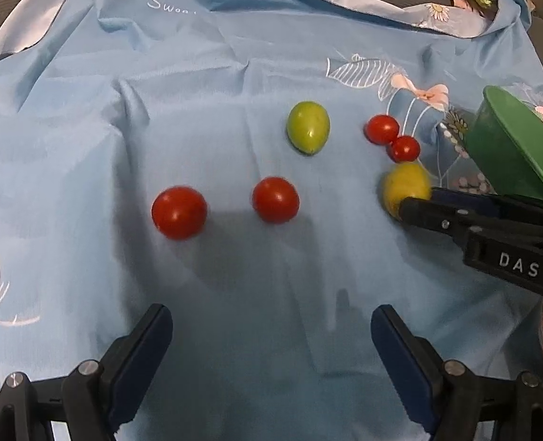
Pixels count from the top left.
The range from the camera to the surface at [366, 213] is 0.20 m.
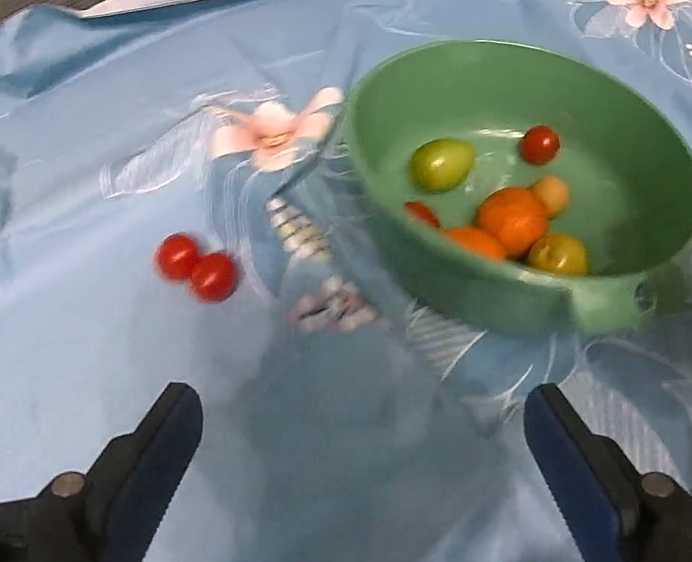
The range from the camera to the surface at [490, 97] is 0.30 m.
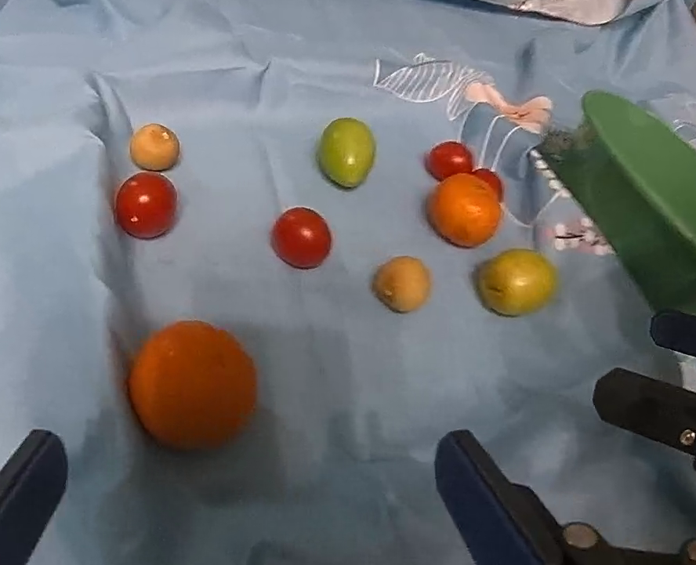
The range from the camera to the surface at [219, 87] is 0.28 m.
